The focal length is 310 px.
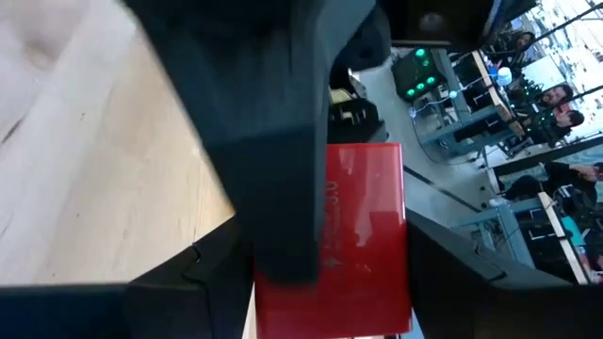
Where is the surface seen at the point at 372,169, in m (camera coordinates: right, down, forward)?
(0.021, 0.000, 0.090)

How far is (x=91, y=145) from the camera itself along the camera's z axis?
278 mm

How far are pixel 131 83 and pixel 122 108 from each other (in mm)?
36

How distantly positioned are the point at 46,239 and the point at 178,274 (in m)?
0.242

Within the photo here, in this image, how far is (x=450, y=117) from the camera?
3318 mm

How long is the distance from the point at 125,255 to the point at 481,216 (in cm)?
323.0

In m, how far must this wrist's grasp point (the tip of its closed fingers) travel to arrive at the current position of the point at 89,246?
0.234

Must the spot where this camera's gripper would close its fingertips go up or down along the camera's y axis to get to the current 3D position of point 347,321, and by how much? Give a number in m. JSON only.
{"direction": "down", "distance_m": 0.025}

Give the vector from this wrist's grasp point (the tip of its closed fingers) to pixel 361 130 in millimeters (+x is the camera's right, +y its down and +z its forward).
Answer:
(19, -37, 40)

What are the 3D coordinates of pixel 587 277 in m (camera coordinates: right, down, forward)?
(2.057, 0.787, 2.180)

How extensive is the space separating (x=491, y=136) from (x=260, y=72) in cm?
384.3

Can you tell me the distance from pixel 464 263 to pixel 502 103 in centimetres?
338.6

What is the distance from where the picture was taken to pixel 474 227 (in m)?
3.080

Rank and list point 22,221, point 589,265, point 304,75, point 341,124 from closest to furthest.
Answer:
1. point 304,75
2. point 341,124
3. point 22,221
4. point 589,265

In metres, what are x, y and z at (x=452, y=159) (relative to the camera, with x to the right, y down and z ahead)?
(1.913, -0.100, 3.830)

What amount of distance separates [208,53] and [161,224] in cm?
26.3

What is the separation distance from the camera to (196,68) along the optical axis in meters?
0.071

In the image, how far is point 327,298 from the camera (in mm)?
87

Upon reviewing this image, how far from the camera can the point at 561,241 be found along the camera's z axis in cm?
231.5

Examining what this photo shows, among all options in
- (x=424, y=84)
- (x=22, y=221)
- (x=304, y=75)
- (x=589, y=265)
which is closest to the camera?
(x=304, y=75)

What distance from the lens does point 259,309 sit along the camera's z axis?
0.086m

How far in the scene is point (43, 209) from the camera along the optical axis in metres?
0.237

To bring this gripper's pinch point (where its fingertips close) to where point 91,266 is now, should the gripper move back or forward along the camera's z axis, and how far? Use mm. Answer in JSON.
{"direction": "forward", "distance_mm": 135}

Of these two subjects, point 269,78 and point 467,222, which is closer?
point 269,78

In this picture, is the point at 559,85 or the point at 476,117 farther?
the point at 559,85

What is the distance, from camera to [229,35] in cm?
6.9

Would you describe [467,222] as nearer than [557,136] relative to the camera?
Yes
